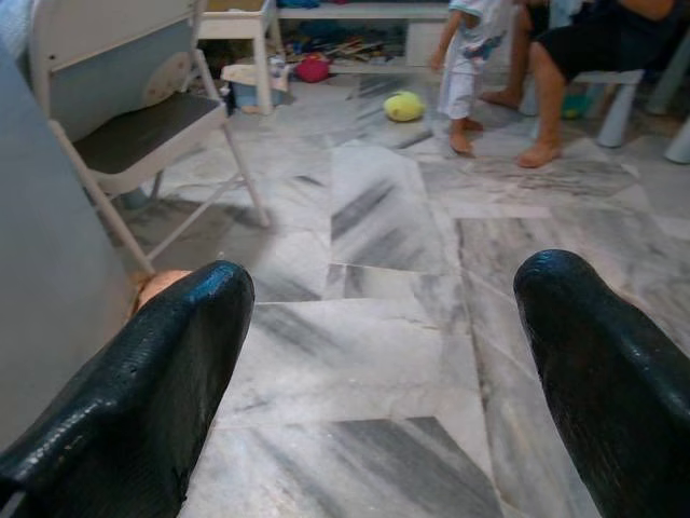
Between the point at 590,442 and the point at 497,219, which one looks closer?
the point at 590,442

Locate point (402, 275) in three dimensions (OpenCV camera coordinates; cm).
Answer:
(15.1, 6.0, 115.1)

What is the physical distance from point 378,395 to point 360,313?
0.218 meters

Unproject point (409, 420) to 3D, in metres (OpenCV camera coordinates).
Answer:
(0.126, 0.329, 0.860)

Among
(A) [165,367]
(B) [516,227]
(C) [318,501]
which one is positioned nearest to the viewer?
(A) [165,367]

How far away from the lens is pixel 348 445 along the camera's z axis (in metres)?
0.825

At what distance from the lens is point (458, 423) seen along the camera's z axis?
85.5 cm

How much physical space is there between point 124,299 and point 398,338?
572 millimetres

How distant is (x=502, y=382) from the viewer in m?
0.921

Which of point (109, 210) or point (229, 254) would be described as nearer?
point (109, 210)

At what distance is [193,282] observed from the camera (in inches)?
3.21

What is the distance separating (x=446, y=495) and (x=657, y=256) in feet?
3.033

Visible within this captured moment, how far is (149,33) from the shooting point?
826 millimetres

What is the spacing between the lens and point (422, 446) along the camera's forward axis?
82.4 centimetres

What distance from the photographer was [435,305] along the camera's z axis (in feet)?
3.527

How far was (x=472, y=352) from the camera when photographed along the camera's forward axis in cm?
97.4

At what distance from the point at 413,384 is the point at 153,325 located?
905 mm

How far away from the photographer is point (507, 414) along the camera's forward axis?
0.869 metres

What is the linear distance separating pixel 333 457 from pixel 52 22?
83.0 centimetres

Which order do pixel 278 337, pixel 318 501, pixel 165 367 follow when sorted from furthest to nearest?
pixel 278 337 → pixel 318 501 → pixel 165 367

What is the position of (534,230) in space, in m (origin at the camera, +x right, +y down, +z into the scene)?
(0.561, -0.066, 1.299)

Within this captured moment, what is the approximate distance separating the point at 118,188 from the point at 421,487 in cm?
77.3

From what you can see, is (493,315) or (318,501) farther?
(493,315)
